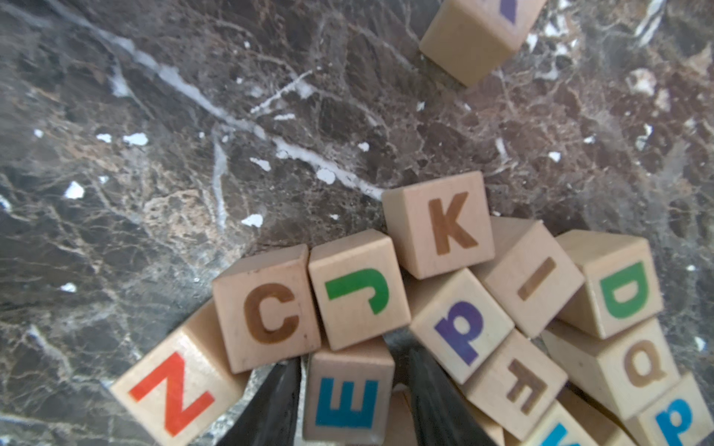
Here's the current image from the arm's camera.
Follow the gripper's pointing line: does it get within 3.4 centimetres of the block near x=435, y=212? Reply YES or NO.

NO

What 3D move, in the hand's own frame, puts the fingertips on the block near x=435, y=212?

right: 2.9 centimetres; up: 5.1 centimetres; forward: 1.4 centimetres

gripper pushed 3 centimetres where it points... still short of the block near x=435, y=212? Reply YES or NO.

NO

